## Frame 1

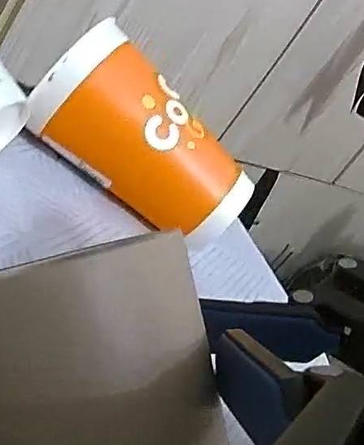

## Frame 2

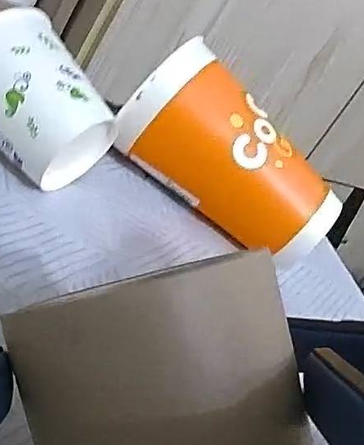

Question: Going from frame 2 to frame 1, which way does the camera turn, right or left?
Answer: right

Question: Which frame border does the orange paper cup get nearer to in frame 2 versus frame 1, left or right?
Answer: right

